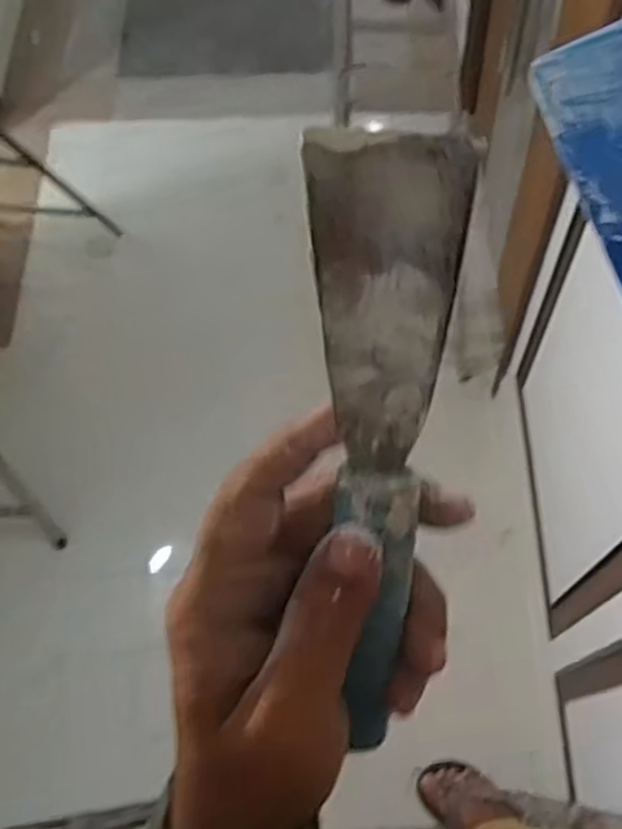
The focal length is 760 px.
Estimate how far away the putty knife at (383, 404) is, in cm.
21.6
